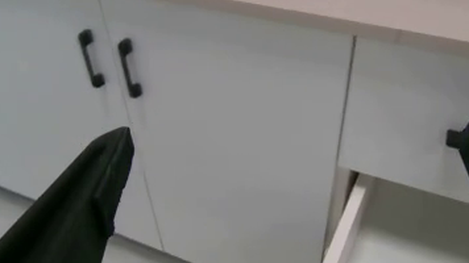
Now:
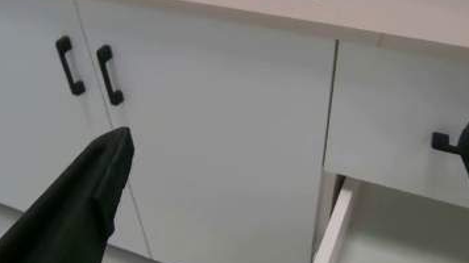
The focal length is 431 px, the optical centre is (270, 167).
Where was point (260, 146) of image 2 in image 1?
[275, 141]
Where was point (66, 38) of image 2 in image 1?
[88, 32]
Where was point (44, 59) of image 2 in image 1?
[64, 52]
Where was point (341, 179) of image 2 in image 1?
[355, 175]
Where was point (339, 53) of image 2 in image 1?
[356, 49]
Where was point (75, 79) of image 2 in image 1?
[95, 72]
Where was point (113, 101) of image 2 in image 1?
[132, 94]
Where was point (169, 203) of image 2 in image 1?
[183, 196]
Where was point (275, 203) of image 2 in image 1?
[289, 198]
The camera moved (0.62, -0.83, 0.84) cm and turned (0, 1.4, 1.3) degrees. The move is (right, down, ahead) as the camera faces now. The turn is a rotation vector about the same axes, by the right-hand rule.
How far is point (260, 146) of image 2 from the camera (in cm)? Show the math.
Match in image 1: (275, 141)
Lens distortion: small
Without the rotation = (275, 141) rotated by (0, -1.4, -1.3) degrees = (264, 141)
Parallax in y = 141 - 146 = -5 px, too small to triangulate
Depth by eye ≈ 66.0 cm
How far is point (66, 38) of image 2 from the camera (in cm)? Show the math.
Match in image 1: (88, 32)
Lens distortion: small
Without the rotation = (88, 32) rotated by (0, -1.4, -1.3) degrees = (72, 35)
Parallax in x = 72 - 66 = 6 px, too small to triangulate
Depth by eye ≈ 65.5 cm
